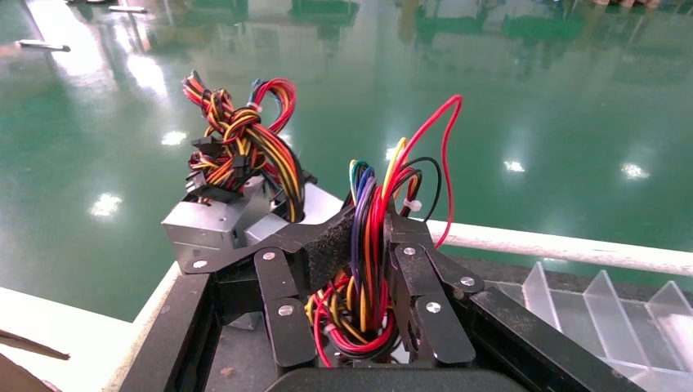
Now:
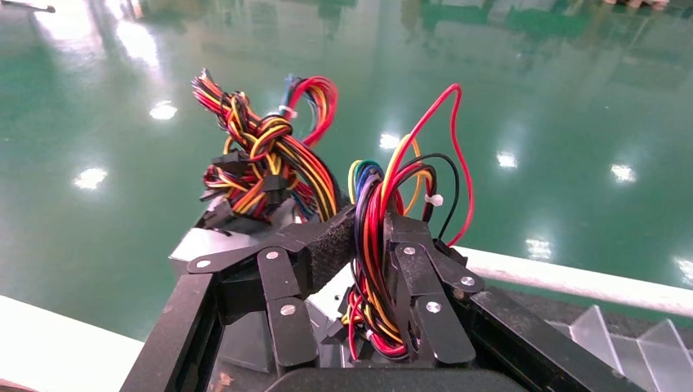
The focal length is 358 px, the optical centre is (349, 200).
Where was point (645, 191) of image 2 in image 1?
[650, 185]
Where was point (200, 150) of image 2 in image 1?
hidden
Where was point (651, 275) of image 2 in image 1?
hidden
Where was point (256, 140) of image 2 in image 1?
[228, 127]
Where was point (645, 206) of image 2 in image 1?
[651, 199]
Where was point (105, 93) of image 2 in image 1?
[118, 121]
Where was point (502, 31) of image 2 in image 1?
[498, 39]
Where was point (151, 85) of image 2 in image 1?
[160, 111]
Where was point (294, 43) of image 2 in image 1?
[295, 64]
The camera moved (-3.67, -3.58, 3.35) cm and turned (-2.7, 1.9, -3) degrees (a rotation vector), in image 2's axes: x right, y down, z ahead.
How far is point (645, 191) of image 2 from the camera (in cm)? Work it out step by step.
In image 1: (650, 185)
Lens distortion: small
With the camera's turn undone = (650, 185) rotated by (2.7, -1.9, 3) degrees = (632, 184)
Disparity in x = 632 − 645 = -13 px
Pixels from centre = 632 − 349 = 283 px
Depth = (focal length × move right − pixels from centre × move ahead) / disparity = (358 × (-3.67) − 283 × 3.35) / (-13) = (-1313.86 − 948.05) / (-13) = -2261.91 / (-13) = 174.0 cm
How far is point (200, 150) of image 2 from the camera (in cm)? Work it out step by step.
In image 1: hidden, so can't triangulate
Depth by eye ≈ 178.5 cm
